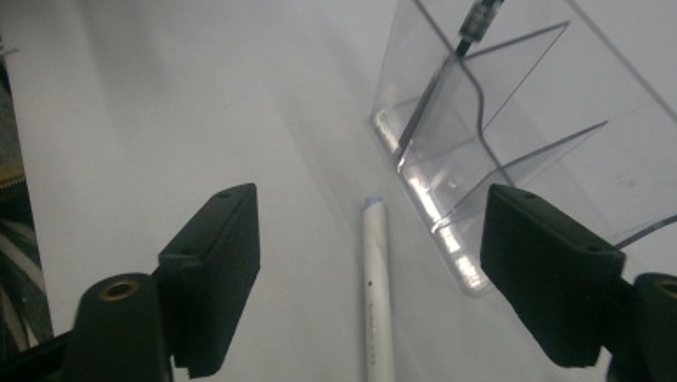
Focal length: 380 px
From where the camera stands, is the white pen seen at column 377, row 299 or the point at column 506, row 279 closer?

The point at column 506, row 279, I think.

How much distance separates the camera from the point at column 86, row 177?

8.4 inches from the camera.

From where the camera stands, is the point at column 154, row 4 or the point at column 42, row 316 closer?

The point at column 42, row 316, by the look of it.

Which of these is closer to the viewer: the point at column 494, row 313 or the point at column 112, row 54?

The point at column 494, row 313 is closer to the camera.

Determine whether the point at column 426, row 250 is positioned at a distance of less than 20 inches from the camera. True or false?

true

